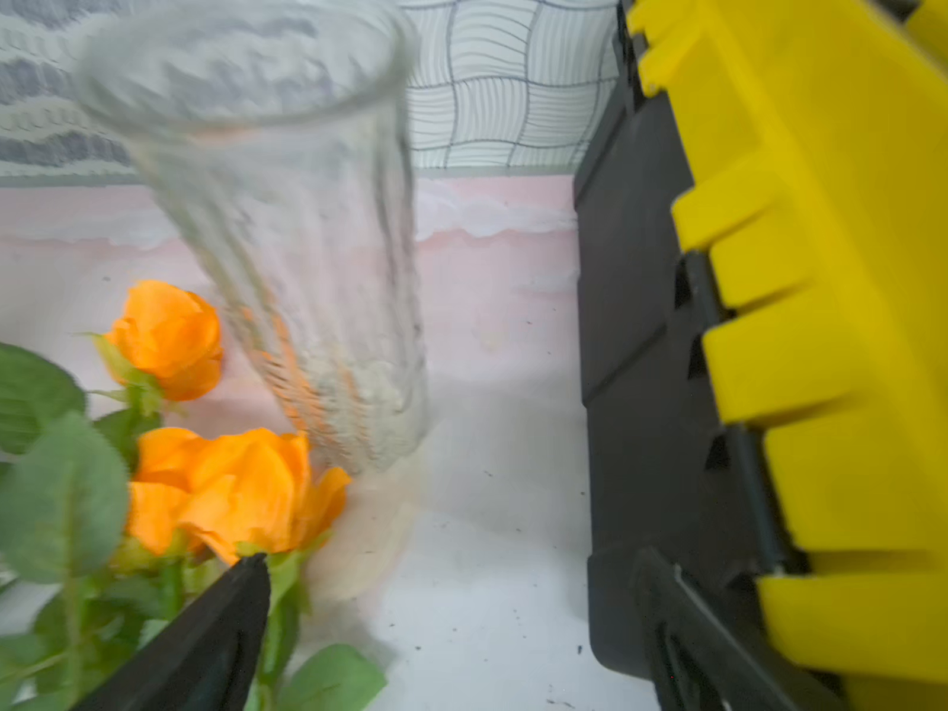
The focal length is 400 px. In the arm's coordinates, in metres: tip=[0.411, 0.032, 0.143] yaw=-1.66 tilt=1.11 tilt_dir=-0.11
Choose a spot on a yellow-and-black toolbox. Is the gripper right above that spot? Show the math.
Yellow-and-black toolbox: at (838, 308)
Where the gripper would land: (437, 622)
Gap right in the image ≈ 0.085 m
Gap up in the image ≈ 0.044 m
Image right, in the arm's axes = (cos(yaw), sin(yaw)) = (cos(-1.66), sin(-1.66)) = (-0.089, -0.996)
Image up, in the arm's axes = (-sin(yaw), cos(yaw)) = (0.996, -0.089)
Move = gap right * image right + gap up * image up = 0.085 * (-0.089, -0.996) + 0.044 * (0.996, -0.089) = (0.036, -0.089) m
Target = tip + move = (0.411, 0.032) + (0.036, -0.089) = (0.447, -0.057) m
Distance to move = sqrt(0.036^2 + (-0.089)^2) = 0.096 m
Lined up (within 0.02 m)? 0.096 >= 0.02, so no
